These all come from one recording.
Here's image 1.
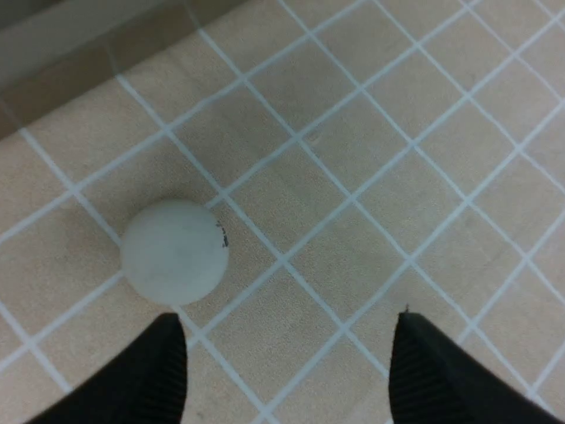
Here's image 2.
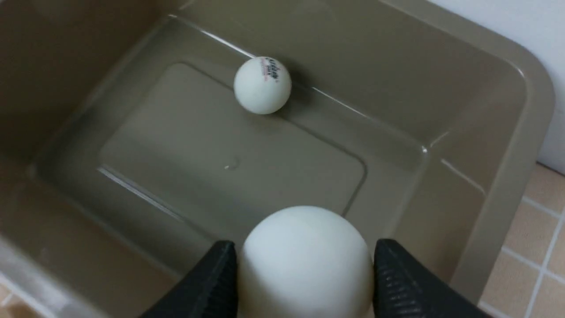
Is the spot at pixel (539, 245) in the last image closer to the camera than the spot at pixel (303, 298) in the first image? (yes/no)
no
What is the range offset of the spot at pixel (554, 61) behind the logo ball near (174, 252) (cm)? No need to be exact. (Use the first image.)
13 cm
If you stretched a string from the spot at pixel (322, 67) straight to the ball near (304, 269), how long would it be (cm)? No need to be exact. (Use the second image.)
22 cm
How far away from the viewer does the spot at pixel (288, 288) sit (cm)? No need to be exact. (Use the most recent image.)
10 cm
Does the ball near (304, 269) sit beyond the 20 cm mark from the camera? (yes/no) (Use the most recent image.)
no
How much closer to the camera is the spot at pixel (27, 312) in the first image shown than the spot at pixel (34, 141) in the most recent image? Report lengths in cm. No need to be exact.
8 cm
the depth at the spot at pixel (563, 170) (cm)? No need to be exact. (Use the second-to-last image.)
28 cm
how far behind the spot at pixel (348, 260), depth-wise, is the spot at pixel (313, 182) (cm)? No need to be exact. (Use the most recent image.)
18 cm
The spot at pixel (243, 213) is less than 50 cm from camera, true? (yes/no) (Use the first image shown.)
yes
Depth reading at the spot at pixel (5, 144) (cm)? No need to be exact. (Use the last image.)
26 cm
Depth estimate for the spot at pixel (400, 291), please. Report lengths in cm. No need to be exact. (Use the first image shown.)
23 cm
